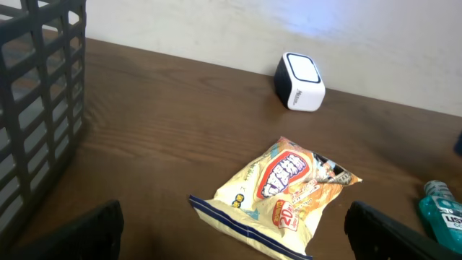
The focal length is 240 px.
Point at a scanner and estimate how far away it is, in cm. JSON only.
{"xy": [299, 81], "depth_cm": 48.8}
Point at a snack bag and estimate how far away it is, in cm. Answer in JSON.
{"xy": [289, 195], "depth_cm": 27.2}
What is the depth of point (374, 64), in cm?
64.7
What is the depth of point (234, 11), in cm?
52.7
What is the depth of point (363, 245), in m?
0.083
